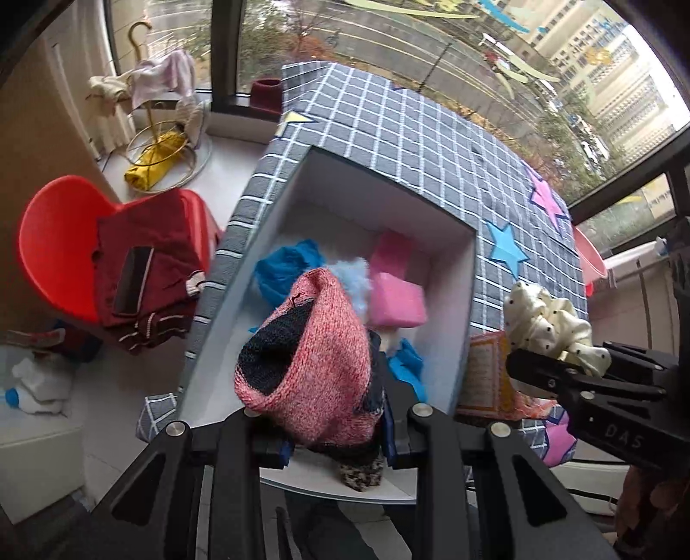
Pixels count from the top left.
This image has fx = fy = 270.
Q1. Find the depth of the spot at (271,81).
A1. about 72.7 centimetres

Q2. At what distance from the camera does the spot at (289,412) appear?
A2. about 6.6 centimetres

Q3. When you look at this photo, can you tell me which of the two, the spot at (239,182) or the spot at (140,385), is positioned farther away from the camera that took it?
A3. the spot at (239,182)

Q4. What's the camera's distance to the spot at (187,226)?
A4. about 50.6 centimetres

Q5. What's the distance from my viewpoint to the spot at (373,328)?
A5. about 24.2 centimetres

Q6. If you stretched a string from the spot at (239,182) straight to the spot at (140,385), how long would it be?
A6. about 82.2 centimetres

